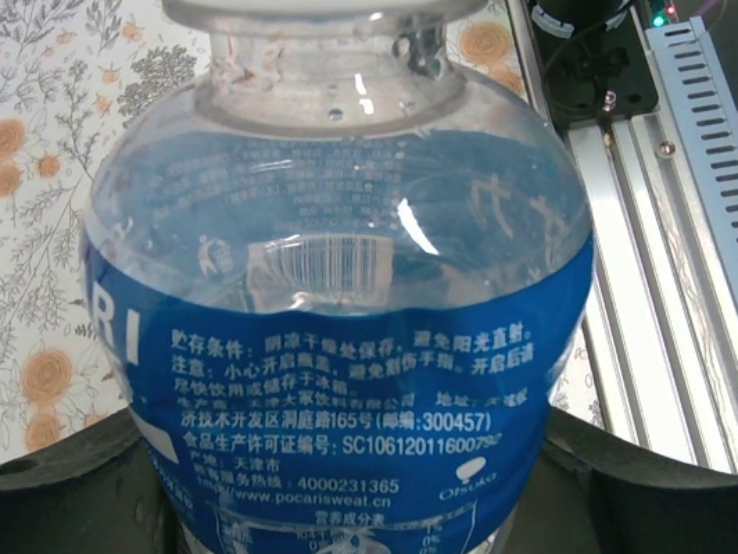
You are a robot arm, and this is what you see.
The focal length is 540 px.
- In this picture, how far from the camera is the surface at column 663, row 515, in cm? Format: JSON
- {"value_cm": 5.1}
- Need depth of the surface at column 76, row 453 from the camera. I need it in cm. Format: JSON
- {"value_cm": 7.9}
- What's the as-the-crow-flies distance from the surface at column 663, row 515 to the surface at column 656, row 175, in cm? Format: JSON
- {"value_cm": 37.6}
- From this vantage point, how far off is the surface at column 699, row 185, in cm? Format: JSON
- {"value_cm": 37.0}
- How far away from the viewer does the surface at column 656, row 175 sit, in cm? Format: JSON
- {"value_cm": 37.6}
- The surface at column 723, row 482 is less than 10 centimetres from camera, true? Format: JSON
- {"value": true}
